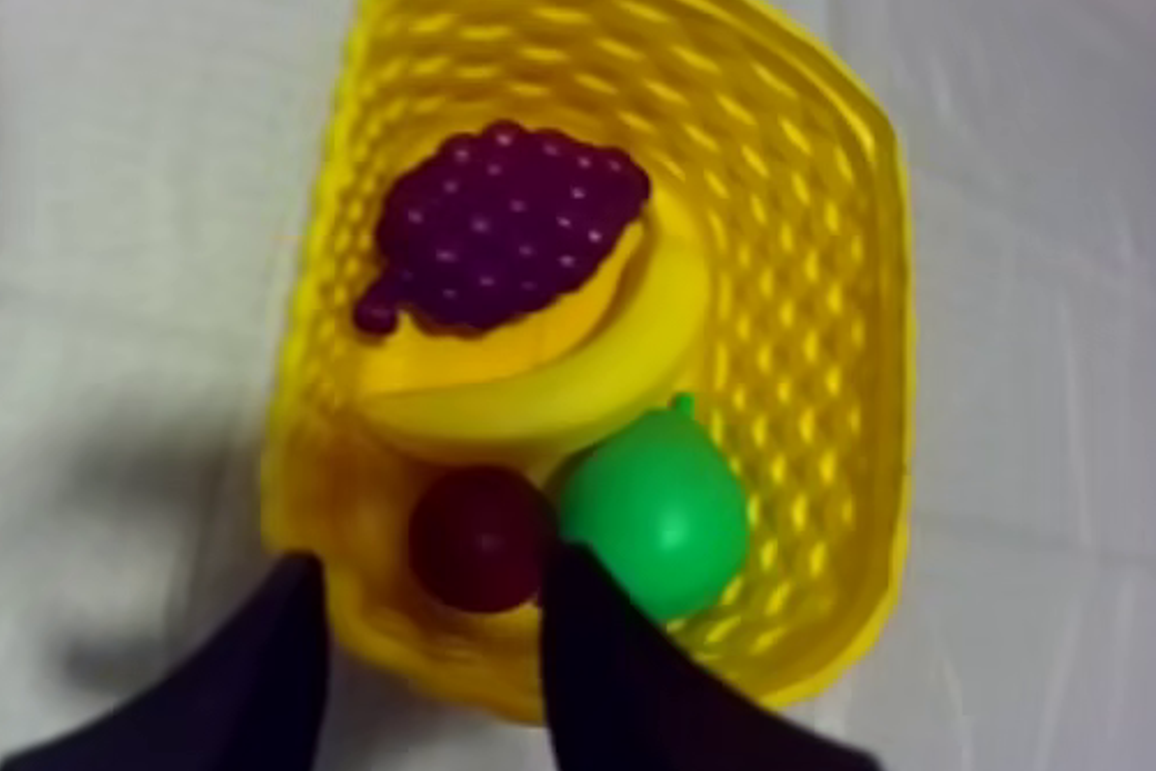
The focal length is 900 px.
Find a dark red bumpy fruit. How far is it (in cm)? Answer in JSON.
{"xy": [506, 215], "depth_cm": 28.1}
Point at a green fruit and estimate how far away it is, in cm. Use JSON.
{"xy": [651, 499], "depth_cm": 26.9}
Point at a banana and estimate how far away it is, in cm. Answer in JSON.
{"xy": [529, 416], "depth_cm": 28.8}
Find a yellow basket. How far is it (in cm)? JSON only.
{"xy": [578, 38], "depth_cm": 28.8}
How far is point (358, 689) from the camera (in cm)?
28.8
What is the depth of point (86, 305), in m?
0.291
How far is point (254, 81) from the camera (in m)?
0.321
